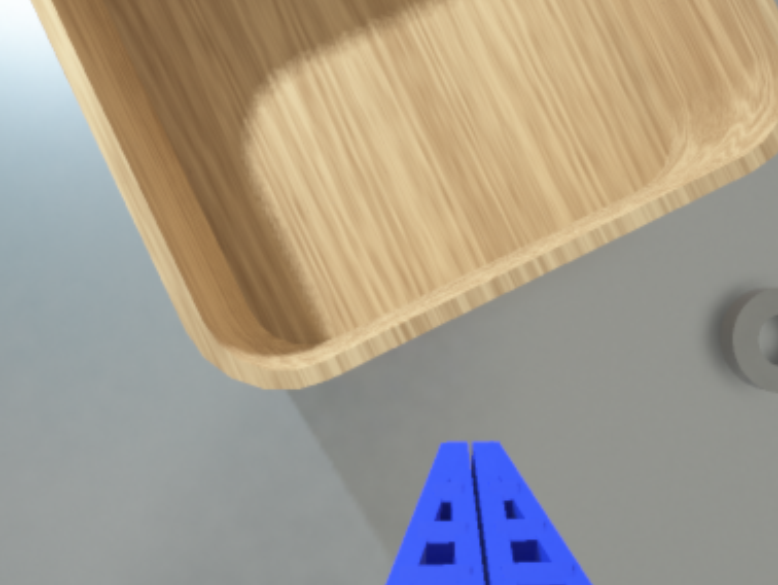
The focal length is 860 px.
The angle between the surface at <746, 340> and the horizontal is 0°.
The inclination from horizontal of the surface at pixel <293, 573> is 0°.
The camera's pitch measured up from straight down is 2°.
